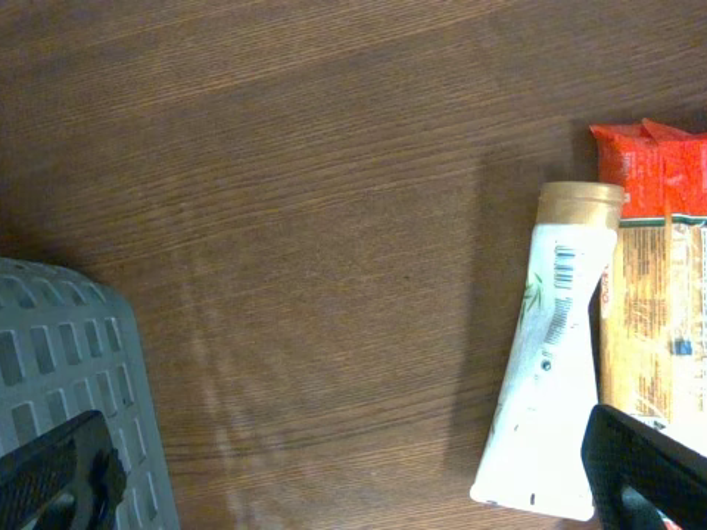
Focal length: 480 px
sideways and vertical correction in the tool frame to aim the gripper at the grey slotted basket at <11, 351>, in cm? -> You'd move 15.8 cm to the left and 6.1 cm down.
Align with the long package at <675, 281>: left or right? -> Going by the photo, right.
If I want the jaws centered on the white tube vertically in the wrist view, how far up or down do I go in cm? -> 18.4 cm down in the wrist view.
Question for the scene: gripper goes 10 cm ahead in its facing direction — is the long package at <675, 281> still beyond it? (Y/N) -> Y
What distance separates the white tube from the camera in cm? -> Roughly 30.8 cm from the viewpoint.
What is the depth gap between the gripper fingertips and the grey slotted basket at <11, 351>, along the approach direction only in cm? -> Still 11.0 cm.
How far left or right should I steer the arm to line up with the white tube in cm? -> For the white tube: 11.7 cm to the right.
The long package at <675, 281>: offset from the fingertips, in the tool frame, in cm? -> In the end effector's own frame, reaching the long package at <675, 281> takes a move of 19.6 cm to the right, 6.3 cm down and 18.3 cm forward.
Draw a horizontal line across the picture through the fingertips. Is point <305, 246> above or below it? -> In the picture, point <305, 246> is above the fingertips.
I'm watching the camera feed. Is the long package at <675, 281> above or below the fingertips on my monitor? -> In the picture, the long package at <675, 281> is above the fingertips.
